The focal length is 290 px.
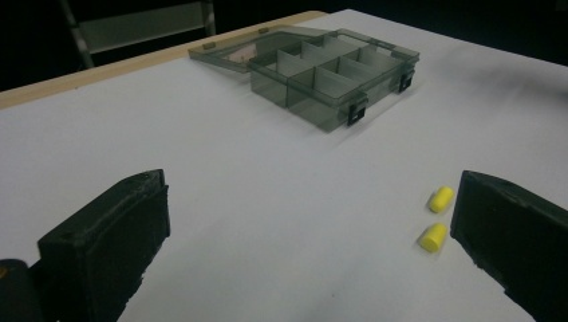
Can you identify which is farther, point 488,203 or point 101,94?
point 101,94

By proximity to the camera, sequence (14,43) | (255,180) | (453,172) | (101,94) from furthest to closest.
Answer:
(14,43)
(101,94)
(453,172)
(255,180)

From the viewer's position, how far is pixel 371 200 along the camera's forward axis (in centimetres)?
24.7

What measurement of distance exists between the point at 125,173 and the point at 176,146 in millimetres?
52

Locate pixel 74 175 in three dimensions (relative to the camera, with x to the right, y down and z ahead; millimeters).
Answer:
(-184, 12, 252)

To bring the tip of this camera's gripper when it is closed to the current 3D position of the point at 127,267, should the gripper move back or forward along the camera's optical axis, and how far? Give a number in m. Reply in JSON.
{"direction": "back", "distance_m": 0.047}

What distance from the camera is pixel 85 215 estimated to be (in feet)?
0.20

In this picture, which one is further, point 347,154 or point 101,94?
point 101,94

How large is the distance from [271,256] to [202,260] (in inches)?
1.85

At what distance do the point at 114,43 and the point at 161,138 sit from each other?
5.285ft

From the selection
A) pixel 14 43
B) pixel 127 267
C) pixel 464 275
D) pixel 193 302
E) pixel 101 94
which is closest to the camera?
pixel 127 267

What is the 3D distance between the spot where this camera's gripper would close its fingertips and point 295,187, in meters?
0.14

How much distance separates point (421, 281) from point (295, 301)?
0.09 meters

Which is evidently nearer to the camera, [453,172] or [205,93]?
[453,172]

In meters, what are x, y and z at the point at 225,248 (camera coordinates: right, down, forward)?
(-0.042, 0.062, 0.207)

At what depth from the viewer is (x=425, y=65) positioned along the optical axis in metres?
0.46

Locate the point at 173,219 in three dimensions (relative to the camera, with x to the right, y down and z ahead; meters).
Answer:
(-0.085, 0.045, 0.223)

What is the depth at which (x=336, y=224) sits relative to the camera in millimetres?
227

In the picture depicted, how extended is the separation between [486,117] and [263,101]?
0.28 meters

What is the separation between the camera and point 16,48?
1202 mm

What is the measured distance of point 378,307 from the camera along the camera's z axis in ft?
0.60

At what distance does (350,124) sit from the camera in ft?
1.03

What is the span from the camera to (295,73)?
0.37 m

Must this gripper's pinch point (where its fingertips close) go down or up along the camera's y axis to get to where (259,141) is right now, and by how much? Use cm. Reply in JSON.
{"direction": "up", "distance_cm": 2.8}

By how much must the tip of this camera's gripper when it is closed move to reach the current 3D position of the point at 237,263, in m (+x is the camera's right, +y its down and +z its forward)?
(-0.041, 0.063, 0.086)

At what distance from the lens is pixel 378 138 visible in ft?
1.02

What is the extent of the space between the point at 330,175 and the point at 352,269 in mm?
91
